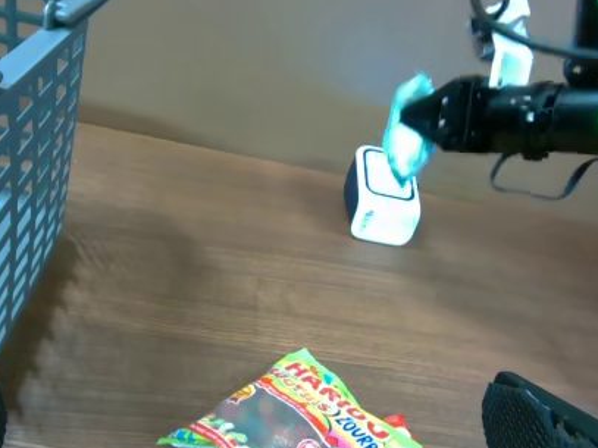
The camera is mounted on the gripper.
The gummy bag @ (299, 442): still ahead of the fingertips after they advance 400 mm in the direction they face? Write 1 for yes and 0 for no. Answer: 0
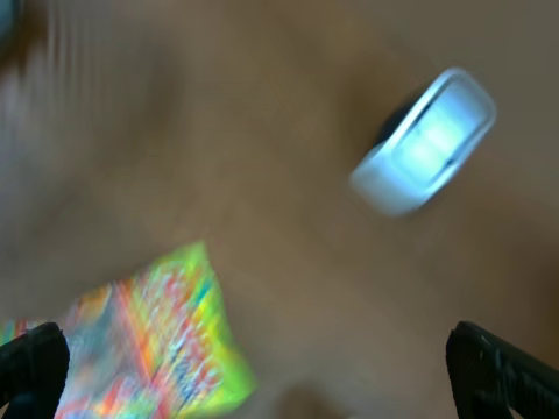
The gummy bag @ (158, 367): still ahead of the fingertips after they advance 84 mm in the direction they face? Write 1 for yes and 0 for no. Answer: 1
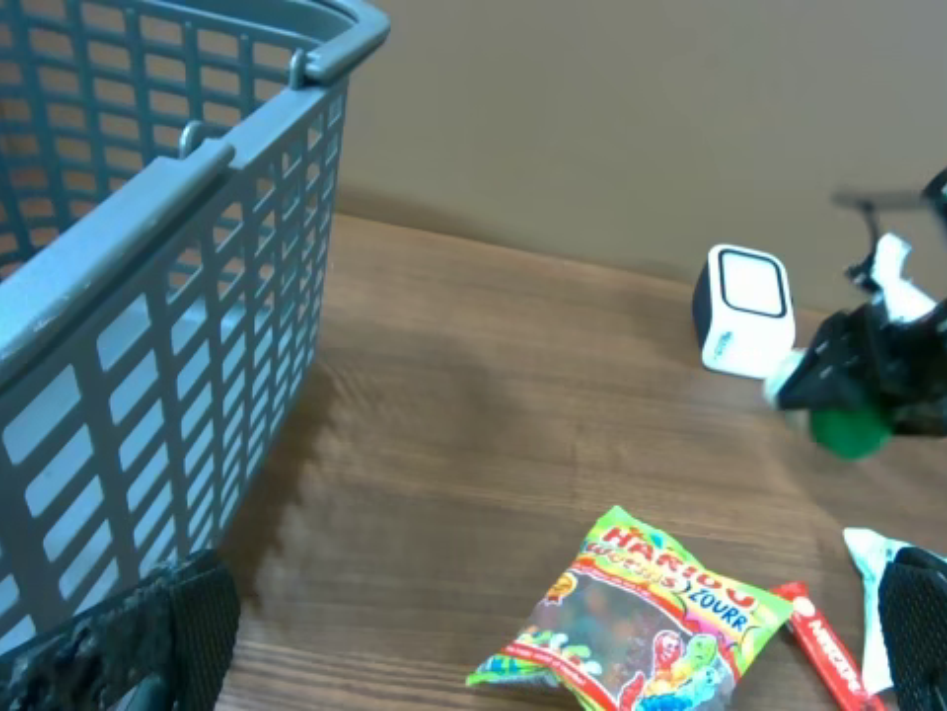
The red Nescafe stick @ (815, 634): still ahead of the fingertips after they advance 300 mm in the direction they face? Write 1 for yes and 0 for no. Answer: 0
